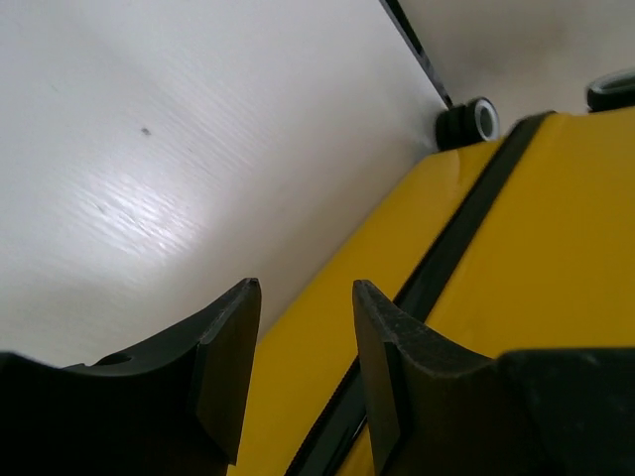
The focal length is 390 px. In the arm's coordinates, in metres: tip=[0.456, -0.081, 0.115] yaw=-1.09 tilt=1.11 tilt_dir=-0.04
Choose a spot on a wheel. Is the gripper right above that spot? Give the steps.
Wheel: pixel (466, 124)
Going straight down, the gripper lands at: (183, 273)
Gap right in the picture ≈ 0.268 m
Gap up in the picture ≈ 0.131 m
Picture right, in the arm's axes = (cos(yaw), sin(yaw)) = (cos(-1.09), sin(-1.09)) = (0.462, -0.887)
Picture up, in the arm's axes = (-sin(yaw), cos(yaw)) = (0.887, 0.462)
Move = gap right × picture right + gap up × picture up = 0.268 × (0.462, -0.887) + 0.131 × (0.887, 0.462) = (0.240, -0.177) m
Goal = tip + move = (0.456, -0.081) + (0.240, -0.177) = (0.696, -0.258) m
Distance to move = √(0.240² + (-0.177)²) = 0.298 m
Lined up (within 0.02 m)? 0.298 ≥ 0.02, so no
